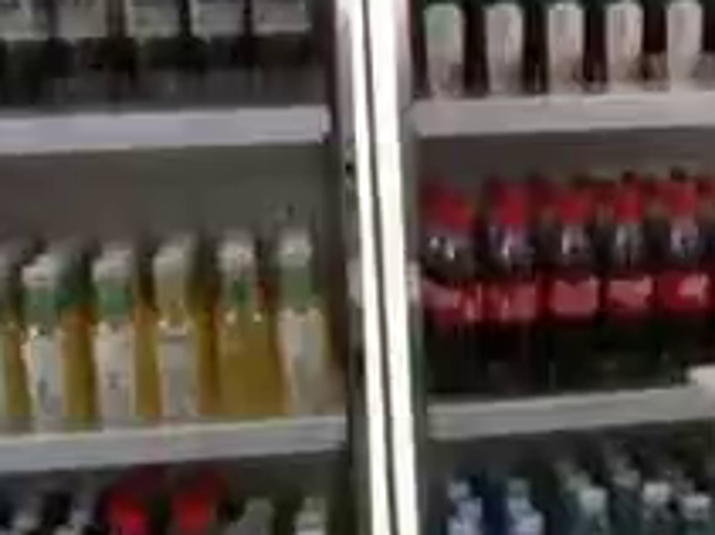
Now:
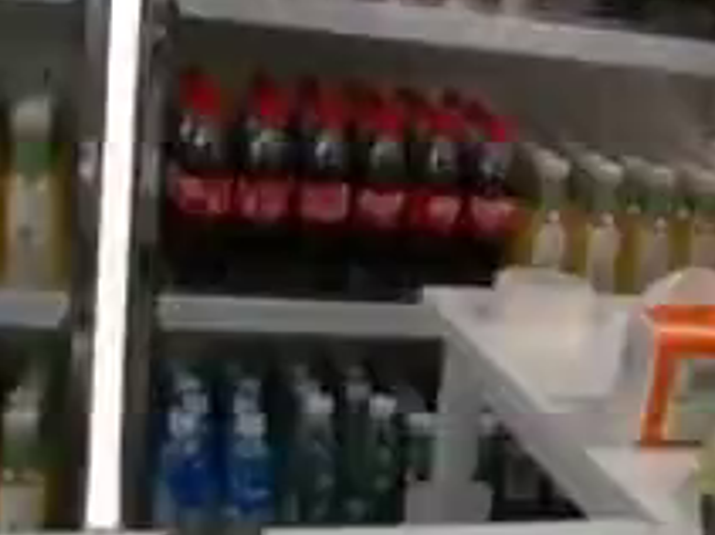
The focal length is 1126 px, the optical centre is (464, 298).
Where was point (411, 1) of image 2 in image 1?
[635, 89]
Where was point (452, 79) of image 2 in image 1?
[684, 158]
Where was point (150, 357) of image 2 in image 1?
[425, 468]
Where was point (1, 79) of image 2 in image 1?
[259, 221]
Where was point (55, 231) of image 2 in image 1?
[326, 357]
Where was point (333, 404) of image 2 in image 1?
[606, 496]
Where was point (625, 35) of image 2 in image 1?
out of view
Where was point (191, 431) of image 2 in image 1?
out of view
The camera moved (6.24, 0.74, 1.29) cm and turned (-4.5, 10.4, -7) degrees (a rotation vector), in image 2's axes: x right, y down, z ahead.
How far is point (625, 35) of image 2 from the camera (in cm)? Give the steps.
Same point in image 1: out of view, so can't triangulate
Depth ≈ 140.2 cm
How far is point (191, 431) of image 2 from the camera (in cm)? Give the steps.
Same point in image 1: out of view, so can't triangulate
Depth ≈ 134.7 cm
